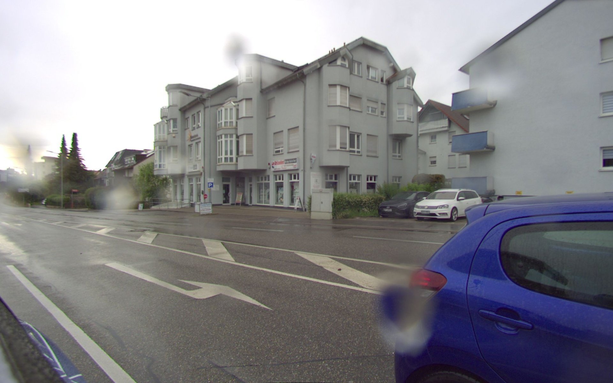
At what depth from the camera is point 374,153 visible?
26.5 meters

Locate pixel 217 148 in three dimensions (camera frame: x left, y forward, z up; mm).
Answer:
(7482, 28264, 3620)

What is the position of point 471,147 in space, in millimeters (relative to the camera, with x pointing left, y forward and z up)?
(-10321, 19425, 2553)

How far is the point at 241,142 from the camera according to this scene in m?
26.1

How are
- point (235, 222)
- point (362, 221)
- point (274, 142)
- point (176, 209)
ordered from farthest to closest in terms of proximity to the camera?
point (176, 209)
point (274, 142)
point (235, 222)
point (362, 221)

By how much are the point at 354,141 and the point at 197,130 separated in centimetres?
1475

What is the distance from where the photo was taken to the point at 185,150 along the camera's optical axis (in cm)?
3287

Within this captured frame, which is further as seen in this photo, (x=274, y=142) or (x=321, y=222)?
(x=274, y=142)

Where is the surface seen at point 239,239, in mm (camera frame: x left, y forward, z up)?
(2036, 10469, -1556)

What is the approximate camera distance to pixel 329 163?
2221 cm

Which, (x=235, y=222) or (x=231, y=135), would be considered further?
(x=231, y=135)

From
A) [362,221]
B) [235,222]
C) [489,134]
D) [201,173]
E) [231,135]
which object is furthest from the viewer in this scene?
[201,173]

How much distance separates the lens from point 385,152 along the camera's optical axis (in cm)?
2723

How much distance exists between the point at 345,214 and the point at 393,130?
13.5 m

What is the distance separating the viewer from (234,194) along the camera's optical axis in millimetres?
30019

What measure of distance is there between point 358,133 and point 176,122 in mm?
20512

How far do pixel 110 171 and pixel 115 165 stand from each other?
8.64m

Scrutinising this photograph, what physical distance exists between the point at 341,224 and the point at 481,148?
978cm

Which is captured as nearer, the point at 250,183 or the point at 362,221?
the point at 362,221

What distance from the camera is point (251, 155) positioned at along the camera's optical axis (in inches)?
1008

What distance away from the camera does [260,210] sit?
82.4 feet

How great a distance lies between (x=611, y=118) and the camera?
50.6ft

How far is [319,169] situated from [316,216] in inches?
268
